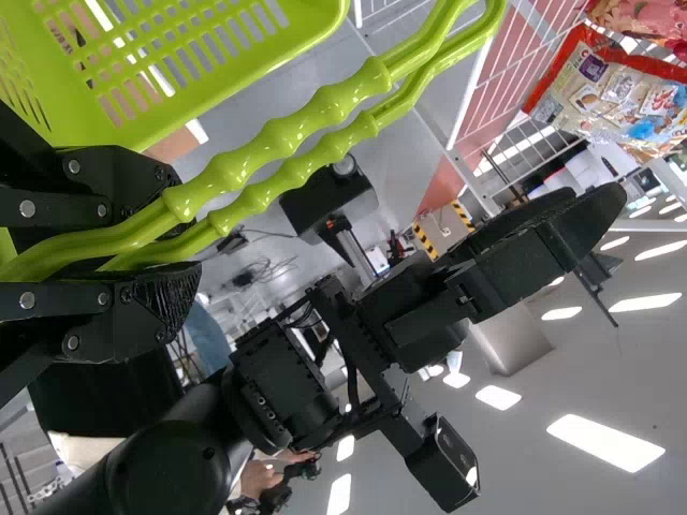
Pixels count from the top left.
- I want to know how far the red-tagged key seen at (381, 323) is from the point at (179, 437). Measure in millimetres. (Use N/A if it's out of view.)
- N/A
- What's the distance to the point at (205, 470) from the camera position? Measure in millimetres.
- The distance from the camera to the point at (205, 470) is 256 mm.
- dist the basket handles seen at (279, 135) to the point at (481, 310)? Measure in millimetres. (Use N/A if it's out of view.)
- A string stretched from the basket handles seen at (279, 135) to the point at (481, 310) would measure 144 mm.
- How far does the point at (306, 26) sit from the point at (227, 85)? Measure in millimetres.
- Measured point to point, the point at (227, 85) and the point at (306, 26) are 69 mm apart.
